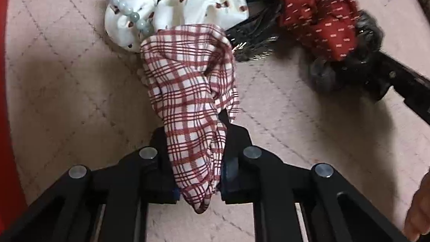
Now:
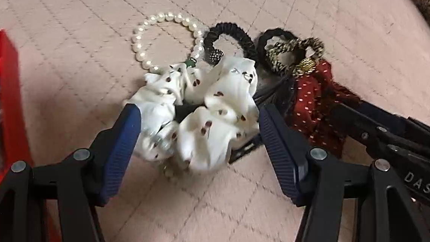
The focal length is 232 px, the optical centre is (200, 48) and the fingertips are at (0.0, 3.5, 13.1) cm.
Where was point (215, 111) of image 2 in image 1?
out of view
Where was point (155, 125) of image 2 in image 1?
[134, 4]
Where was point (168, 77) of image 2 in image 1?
out of view
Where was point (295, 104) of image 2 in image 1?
[283, 13]
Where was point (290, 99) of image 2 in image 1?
[278, 11]
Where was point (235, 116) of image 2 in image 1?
out of view
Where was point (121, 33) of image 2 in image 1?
out of view
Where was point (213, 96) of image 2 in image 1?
out of view
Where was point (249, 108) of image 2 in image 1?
out of view
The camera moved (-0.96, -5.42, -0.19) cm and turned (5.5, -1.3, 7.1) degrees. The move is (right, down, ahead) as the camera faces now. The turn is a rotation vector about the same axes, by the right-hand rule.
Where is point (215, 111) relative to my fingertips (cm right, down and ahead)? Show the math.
In image 1: out of view, so can't triangulate
Depth ≈ 12.9 cm
Right of the camera = (x − centre x) × depth / focal length = (215 − 200) × 12.9 / 232 = 0.8 cm
Down from the camera = (y − centre y) × depth / focal length = (111 − 48) × 12.9 / 232 = 3.5 cm
Offset = (right, down, depth) − fingertips = (0.8, 3.5, 12.9) − (0.0, 3.5, 13.1) = (0.8, 0.0, -0.2) cm
Would the fingertips close on that exact spot? yes
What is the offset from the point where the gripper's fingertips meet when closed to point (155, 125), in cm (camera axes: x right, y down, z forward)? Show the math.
In image 1: (134, 4)
Lens distortion: small
Without the rotation = (134, 4) rotated by (-5.5, 1.3, -7.1) degrees = (137, 35)
Disparity in y = 35 − 125 = -90 px
Pixels from centre = 35 − 48 = -13 px
Depth = (focal length × move down − pixels from centre × move ahead) / disparity = (232 × (-5.42) − (-13) × (-0.19)) / (-90) = (-1257.44 − 2.47) / (-90) = -1259.91 / (-90) = 14.0 cm
Right of the camera ≈ -2.9 cm
Down from the camera ≈ 4.9 cm
Offset = (right, down, depth) − fingertips = (-2.9, 4.9, 14.0) − (0.0, 3.5, 13.1) = (-2.9, 1.4, 0.9) cm
Would the fingertips close on that exact spot? maybe
